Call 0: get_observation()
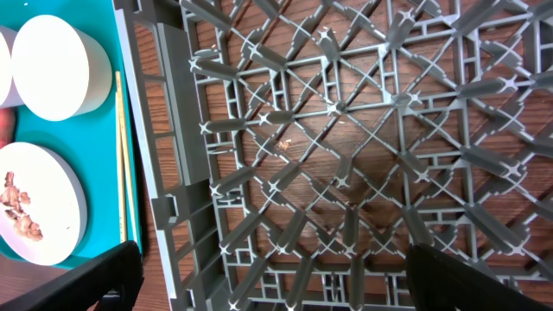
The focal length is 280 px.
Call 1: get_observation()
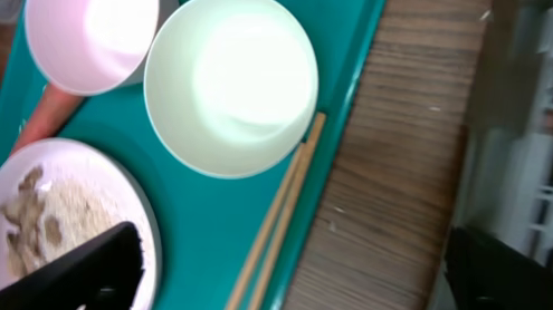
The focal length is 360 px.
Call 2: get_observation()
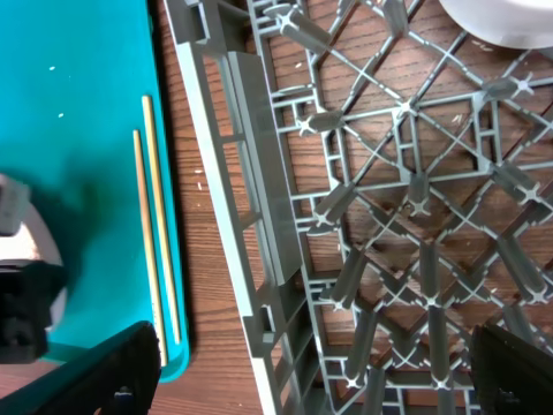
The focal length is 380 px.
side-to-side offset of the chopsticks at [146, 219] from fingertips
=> Left: 6.3 inches
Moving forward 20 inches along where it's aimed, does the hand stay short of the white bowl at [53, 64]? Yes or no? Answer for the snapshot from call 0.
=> No
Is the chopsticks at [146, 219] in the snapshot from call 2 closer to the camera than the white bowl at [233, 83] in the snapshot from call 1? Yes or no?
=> No
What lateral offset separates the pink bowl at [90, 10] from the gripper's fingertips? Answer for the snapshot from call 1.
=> Left: 6.8 inches
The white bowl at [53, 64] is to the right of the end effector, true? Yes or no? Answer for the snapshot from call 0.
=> No
